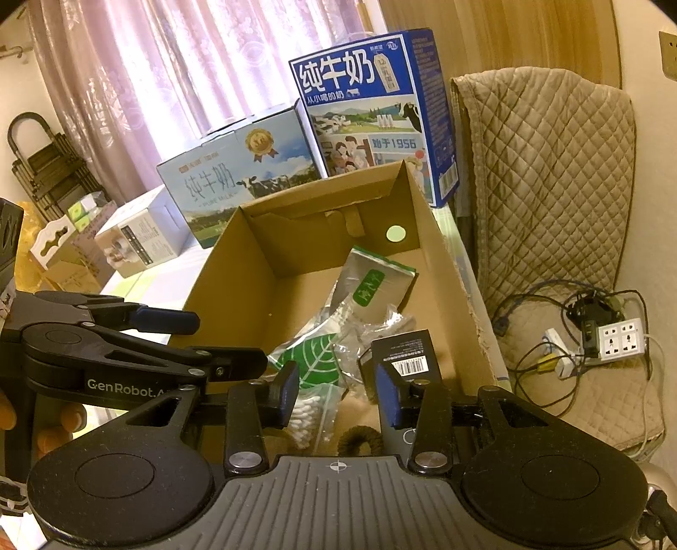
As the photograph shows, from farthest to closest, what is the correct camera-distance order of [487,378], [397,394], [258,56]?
[258,56]
[487,378]
[397,394]

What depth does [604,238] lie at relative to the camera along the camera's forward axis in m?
0.512

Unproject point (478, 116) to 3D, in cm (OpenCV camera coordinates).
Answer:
(23.2, -29.0, 42.9)

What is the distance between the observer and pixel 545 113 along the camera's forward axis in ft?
1.321

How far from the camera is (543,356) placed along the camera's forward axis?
540 mm

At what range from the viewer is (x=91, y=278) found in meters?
1.026

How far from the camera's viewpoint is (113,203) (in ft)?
3.934

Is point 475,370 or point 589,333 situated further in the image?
point 589,333

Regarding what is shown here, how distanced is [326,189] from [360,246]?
0.091 meters

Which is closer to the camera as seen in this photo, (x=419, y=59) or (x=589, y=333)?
(x=419, y=59)

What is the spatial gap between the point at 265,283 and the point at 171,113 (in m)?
1.389

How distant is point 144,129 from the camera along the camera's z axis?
126.5 cm

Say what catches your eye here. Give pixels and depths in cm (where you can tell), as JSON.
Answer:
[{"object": "cotton swab pack", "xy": [307, 417], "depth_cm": 25.0}, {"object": "brown hair tie", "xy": [360, 440]}, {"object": "open cardboard box", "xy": [220, 271], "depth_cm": 30.9}, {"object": "quilted chair", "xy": [546, 169], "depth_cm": 46.3}, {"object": "silver-green pouch", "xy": [368, 292], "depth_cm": 32.9}, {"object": "power strip", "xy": [622, 339]}]

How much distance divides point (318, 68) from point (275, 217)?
25.9 centimetres

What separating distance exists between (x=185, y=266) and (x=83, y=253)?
0.846 meters

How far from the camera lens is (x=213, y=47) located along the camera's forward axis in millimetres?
1003

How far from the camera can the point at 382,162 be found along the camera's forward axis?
0.470 meters

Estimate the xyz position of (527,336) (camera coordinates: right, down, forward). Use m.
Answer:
(0.420, 0.099, 0.608)
